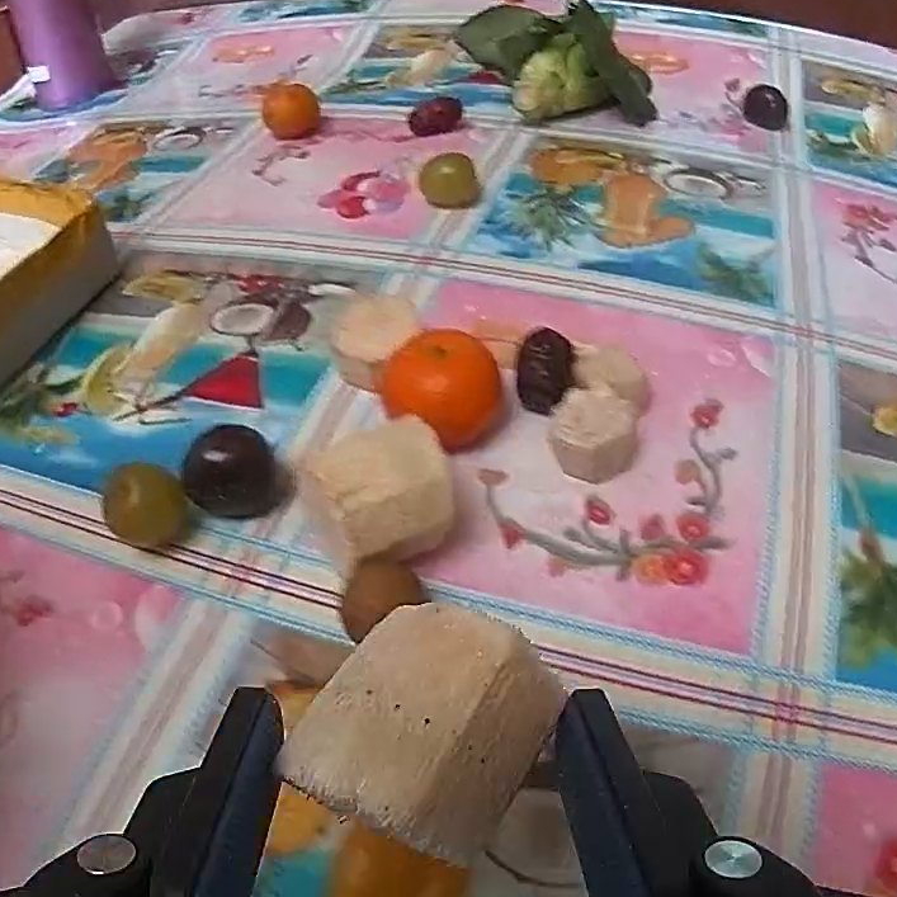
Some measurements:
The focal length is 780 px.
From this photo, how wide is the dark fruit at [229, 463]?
The dark fruit at [229, 463] measures 0.027 m across.
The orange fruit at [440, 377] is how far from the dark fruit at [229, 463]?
A string stretched from the dark fruit at [229, 463] to the orange fruit at [440, 377] would measure 0.062 m.
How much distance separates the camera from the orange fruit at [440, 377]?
In this image, the depth of the orange fruit at [440, 377] is roughly 0.213 m.
